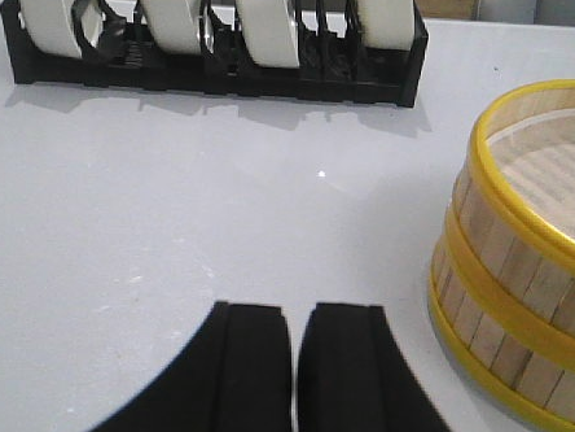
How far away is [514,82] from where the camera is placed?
72.0cm

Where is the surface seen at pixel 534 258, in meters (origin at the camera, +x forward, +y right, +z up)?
(0.329, 0.128, -0.022)

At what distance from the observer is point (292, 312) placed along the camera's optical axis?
1.425 feet

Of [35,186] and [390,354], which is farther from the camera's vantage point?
[35,186]

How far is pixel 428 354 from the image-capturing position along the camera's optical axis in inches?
16.40

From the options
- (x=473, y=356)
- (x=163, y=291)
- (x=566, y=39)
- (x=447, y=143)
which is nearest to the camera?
(x=473, y=356)

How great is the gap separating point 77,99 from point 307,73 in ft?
0.756

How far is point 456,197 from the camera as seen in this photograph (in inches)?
16.12

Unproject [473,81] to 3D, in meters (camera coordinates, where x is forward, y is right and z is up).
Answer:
(0.716, 0.210, 0.153)

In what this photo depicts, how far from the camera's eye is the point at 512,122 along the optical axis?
0.444 m

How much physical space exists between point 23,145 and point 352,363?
52.7cm

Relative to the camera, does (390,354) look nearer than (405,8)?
Yes

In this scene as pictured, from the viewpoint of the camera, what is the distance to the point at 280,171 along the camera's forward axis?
559 millimetres

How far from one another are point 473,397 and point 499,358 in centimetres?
3.3

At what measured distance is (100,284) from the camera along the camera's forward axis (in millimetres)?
440

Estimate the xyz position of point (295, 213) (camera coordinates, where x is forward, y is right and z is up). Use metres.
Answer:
(0.517, 0.007, 0.002)

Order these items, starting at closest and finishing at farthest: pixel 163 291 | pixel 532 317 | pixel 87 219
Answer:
1. pixel 532 317
2. pixel 163 291
3. pixel 87 219

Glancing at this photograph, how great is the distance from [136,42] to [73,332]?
375mm

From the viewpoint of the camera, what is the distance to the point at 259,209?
20.32 inches

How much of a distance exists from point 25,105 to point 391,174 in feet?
1.152

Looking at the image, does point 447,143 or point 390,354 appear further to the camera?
point 447,143

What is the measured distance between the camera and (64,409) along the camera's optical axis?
0.368 m

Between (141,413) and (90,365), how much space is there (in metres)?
0.331
